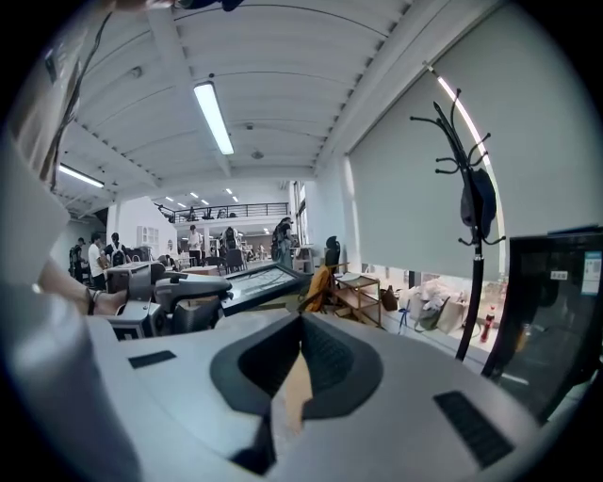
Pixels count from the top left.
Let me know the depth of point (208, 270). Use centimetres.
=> From where the picture was taken, point (208, 270) is about 240.6 cm away.
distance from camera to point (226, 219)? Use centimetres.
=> The z-distance from the camera to point (226, 219) is 439.3 cm.
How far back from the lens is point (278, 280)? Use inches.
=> Looking through the camera, point (278, 280) is about 10.0 in away.
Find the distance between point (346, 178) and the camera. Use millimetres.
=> The distance from the camera to point (346, 178) is 2109 mm.
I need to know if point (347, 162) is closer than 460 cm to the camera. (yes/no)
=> Yes
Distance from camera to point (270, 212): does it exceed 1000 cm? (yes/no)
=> No
